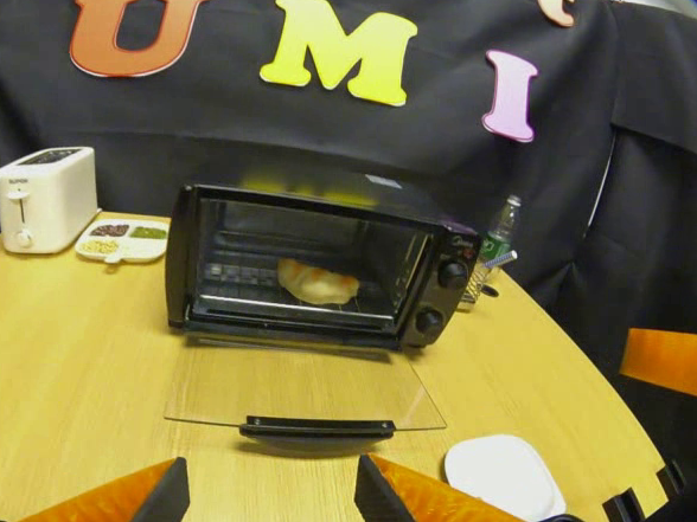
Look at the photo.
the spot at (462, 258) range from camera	402 millimeters
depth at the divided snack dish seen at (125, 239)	539 millimeters
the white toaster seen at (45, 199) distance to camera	406 millimeters
